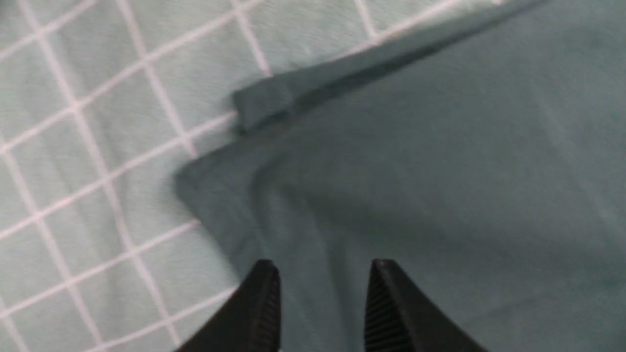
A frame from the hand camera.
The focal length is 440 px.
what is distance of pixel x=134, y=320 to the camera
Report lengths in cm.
22
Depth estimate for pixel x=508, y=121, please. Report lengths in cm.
17
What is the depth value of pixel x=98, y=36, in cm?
21
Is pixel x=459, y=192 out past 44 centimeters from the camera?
no
